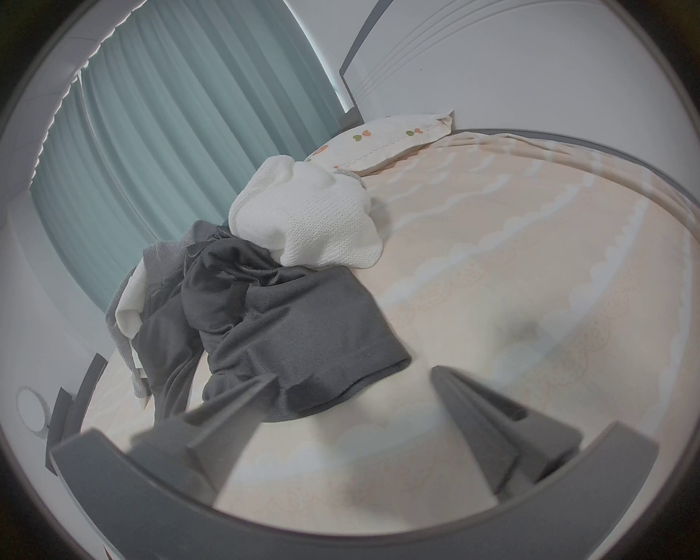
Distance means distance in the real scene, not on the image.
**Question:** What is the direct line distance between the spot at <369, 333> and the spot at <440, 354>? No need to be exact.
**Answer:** ~4 centimetres.

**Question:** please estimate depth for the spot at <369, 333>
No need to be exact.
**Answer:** ~11 centimetres.

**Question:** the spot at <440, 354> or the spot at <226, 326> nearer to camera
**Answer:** The spot at <440, 354>.

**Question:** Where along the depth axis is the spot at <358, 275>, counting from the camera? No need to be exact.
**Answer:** ~16 centimetres.

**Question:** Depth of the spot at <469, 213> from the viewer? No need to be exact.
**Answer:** ~16 centimetres.

